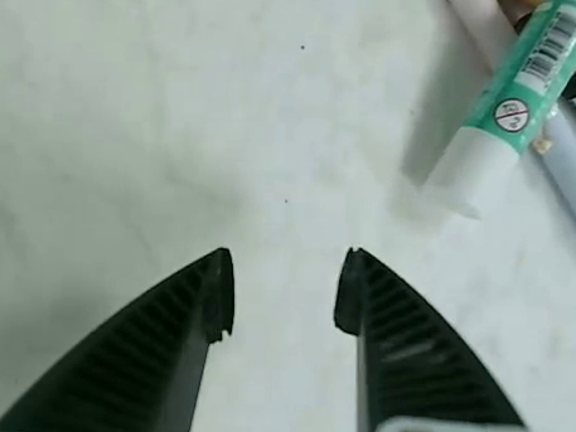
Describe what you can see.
Two black ribbed gripper fingers are open over a pale, faintly marked surface, with a green and white tube and a few partly visible items at the upper right.
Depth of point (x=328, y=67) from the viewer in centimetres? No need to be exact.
17
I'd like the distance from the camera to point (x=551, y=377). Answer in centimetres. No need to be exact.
19
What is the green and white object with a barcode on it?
A glue stick.
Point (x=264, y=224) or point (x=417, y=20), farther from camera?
point (x=417, y=20)
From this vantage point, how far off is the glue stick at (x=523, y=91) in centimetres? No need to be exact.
17
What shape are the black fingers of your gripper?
They are curved and taper towards their tips, with ridges along them.
